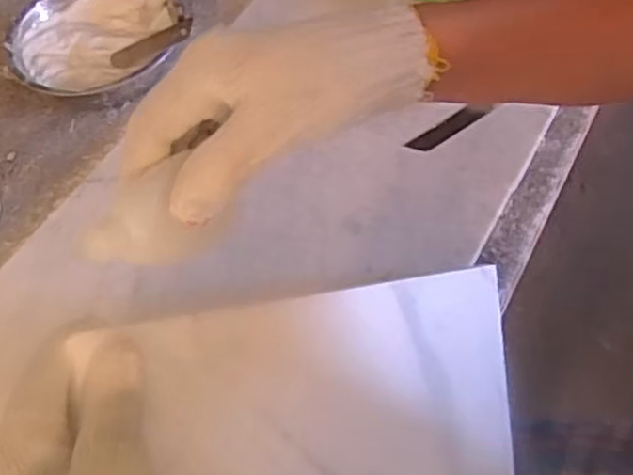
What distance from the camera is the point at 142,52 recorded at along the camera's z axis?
60.1cm

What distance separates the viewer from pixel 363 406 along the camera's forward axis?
0.40 meters

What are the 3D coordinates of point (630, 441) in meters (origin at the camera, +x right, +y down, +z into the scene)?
(0.215, 0.140, 0.518)

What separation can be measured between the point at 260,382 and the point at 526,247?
268mm

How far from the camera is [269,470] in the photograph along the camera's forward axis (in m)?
0.35

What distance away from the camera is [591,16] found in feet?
1.16

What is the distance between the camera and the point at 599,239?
1.42m

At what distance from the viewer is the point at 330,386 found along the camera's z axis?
38.8 cm

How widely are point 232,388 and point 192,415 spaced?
0.03 m

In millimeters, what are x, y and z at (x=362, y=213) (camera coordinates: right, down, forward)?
(34, -18, 535)

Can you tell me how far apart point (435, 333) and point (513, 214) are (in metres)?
0.15

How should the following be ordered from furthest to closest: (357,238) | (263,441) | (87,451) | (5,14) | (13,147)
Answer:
(5,14) → (13,147) → (357,238) → (263,441) → (87,451)

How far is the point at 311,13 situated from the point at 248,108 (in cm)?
39.5

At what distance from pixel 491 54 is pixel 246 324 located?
180 millimetres

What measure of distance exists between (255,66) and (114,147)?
0.32 m

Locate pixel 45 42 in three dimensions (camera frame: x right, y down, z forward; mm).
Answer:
(-250, -179, 616)

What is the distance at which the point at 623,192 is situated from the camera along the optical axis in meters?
1.38

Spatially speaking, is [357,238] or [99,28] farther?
[99,28]

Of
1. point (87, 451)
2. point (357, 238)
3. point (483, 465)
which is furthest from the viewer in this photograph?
point (357, 238)

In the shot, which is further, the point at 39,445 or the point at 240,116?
the point at 240,116

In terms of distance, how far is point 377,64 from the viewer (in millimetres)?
306

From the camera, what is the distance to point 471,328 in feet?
1.55

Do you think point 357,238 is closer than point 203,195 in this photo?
No
